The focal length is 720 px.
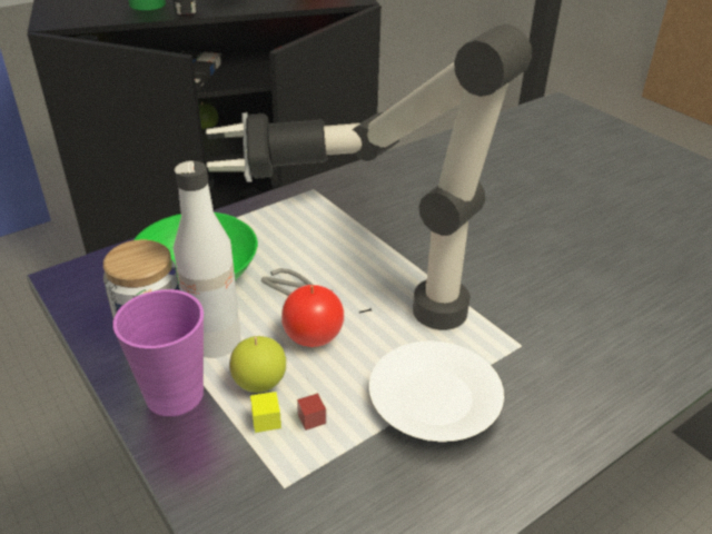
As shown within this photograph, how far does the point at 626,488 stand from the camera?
1.766m

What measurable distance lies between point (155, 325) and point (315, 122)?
38.5 cm

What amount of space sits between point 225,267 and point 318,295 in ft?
0.371

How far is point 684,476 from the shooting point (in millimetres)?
1797

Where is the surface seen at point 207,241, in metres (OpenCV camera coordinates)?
(-0.152, -0.026, 0.734)

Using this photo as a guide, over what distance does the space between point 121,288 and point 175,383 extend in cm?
12.2

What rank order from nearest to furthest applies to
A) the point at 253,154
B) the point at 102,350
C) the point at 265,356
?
the point at 265,356, the point at 102,350, the point at 253,154

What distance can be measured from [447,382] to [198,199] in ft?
1.092

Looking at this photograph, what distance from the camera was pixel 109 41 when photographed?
1905mm

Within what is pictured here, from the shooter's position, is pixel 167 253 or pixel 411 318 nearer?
pixel 167 253

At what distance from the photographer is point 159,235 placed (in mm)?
957

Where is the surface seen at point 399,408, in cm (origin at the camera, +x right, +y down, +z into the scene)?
(4.6, 15.0, 75.7)

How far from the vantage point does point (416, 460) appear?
2.340 ft

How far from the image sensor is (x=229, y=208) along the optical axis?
1072 millimetres

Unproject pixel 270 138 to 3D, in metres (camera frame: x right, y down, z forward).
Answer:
(-0.117, -0.177, 0.984)

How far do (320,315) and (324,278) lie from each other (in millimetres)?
149

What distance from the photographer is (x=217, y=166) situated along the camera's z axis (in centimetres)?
99.7

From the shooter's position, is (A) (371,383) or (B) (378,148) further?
(B) (378,148)

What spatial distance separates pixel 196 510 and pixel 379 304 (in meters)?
0.346

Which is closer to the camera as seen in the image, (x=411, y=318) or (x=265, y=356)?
(x=265, y=356)

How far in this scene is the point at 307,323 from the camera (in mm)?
796

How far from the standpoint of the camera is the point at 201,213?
721 mm

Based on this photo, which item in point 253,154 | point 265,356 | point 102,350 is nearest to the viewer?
point 265,356
